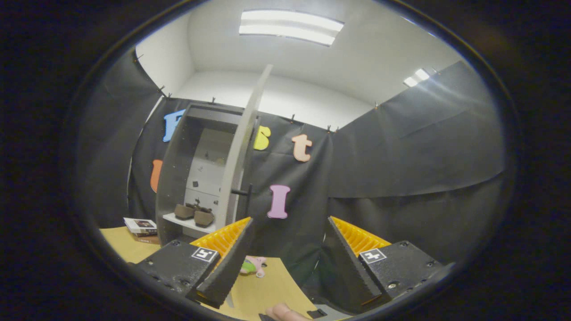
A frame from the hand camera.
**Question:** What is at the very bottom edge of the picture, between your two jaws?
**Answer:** It looks like part of a person's finger or hand.

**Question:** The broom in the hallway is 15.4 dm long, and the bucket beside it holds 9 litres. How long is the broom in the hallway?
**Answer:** 15.4 dm

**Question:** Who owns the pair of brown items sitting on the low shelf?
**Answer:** I can't tell from the photo who owns them.

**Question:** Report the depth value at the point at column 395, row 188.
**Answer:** The point at column 395, row 188 sits about 553 millimetres away.

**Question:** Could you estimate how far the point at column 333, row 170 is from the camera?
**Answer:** Approximately 1154 millimetres.

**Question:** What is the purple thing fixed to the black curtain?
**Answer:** It's a cut-out shaped like the capital letter I.

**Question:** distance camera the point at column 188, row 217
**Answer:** That's 530 millimetres.

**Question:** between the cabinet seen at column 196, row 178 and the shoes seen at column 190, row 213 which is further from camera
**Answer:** The cabinet, by depth.

